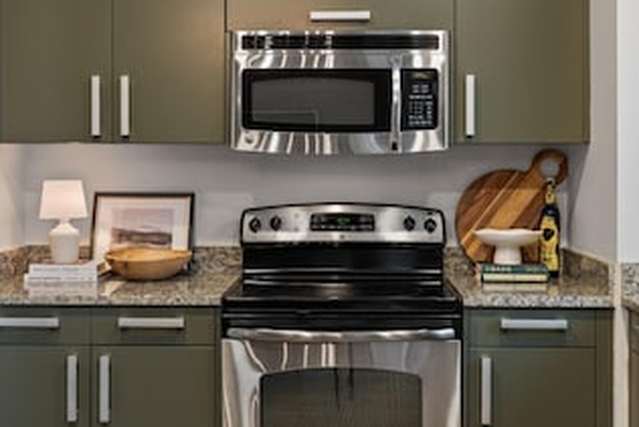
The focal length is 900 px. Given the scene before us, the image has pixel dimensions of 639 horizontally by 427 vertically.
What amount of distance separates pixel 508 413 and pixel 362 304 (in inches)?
22.2

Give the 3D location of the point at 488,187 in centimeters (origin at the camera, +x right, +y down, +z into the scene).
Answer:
(64, -10, 338)

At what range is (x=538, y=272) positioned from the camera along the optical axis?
2951 mm

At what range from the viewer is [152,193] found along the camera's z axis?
3.44 meters

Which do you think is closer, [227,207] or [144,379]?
[144,379]

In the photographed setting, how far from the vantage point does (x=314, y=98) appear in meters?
3.09

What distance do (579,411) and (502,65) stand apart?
1.17 m

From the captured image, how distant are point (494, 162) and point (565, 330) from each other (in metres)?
0.84

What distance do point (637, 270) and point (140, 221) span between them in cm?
178

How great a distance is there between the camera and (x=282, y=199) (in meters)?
3.44

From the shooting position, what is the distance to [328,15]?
308 cm

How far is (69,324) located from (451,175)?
58.8 inches

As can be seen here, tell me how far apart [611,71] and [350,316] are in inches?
44.0

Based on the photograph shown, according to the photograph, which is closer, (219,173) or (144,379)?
(144,379)

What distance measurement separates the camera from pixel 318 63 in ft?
10.0

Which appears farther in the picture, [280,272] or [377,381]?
[280,272]

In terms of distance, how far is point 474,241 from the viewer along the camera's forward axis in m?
3.37

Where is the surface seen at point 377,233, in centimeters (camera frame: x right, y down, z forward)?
(21, 7, 329)

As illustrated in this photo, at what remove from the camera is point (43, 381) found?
2852mm

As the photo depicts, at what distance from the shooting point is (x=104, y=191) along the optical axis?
136 inches

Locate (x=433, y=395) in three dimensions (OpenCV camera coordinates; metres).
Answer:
(0.35, 0.55, 2.76)
